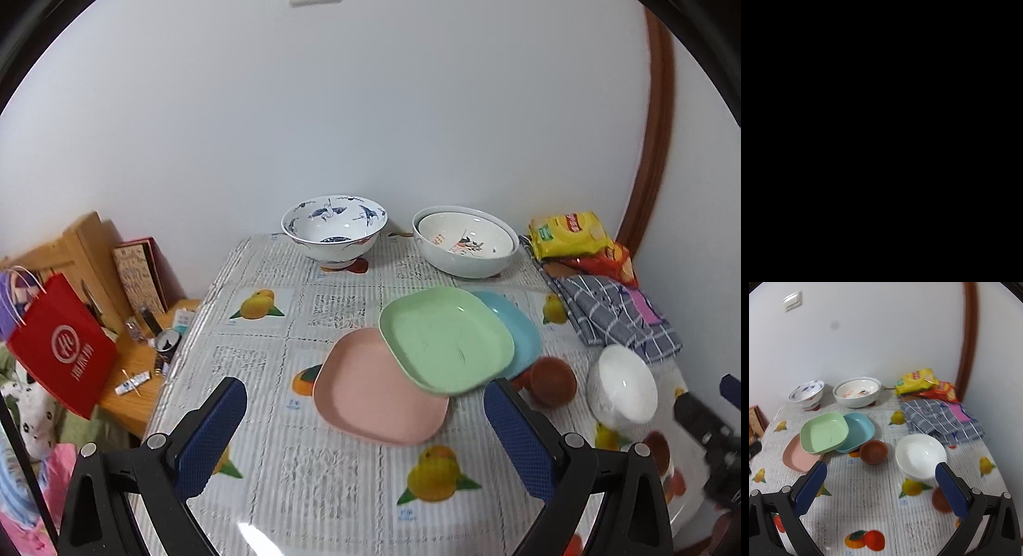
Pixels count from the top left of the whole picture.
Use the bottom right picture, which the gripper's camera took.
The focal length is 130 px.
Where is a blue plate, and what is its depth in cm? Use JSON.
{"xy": [859, 429], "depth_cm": 40.8}
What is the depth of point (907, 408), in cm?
41.5
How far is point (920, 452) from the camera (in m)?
0.324
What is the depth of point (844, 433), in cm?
34.2
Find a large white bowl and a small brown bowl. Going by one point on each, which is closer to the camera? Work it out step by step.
Large white bowl: at (857, 393), depth ~ 56.4 cm
Small brown bowl: at (874, 452), depth ~ 33.8 cm
Compare the depths: 33.8 < 56.4
Closer: small brown bowl
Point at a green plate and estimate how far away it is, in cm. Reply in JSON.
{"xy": [825, 432], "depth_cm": 36.4}
